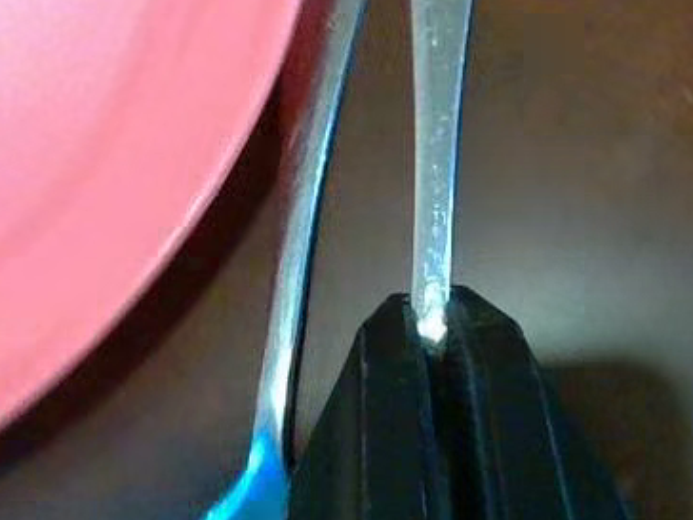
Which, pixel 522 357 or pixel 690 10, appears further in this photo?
pixel 690 10

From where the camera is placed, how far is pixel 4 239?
0.387 feet

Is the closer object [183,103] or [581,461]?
[581,461]

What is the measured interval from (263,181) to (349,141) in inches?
0.58

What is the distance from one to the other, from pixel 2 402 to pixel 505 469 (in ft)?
0.218

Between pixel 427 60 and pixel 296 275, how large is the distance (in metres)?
0.038

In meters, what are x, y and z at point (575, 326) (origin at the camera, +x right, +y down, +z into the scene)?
(0.031, 0.009, 0.104)

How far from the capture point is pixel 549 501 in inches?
2.72

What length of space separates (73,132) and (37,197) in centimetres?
1.2

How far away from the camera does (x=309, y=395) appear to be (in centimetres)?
10.8

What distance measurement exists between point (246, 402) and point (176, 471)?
14 mm

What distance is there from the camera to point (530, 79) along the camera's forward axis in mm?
111

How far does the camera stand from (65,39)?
0.128 metres

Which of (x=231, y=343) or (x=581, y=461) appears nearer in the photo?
(x=581, y=461)

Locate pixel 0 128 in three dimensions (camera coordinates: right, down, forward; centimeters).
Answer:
(-5.7, -2.2, 12.6)

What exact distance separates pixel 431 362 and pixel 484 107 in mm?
38

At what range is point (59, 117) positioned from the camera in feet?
0.405

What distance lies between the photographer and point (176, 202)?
0.341 feet

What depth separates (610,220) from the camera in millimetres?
106

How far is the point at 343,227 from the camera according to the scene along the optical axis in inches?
4.45

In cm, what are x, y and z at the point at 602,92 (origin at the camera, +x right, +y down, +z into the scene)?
(3.7, -2.4, 11.0)
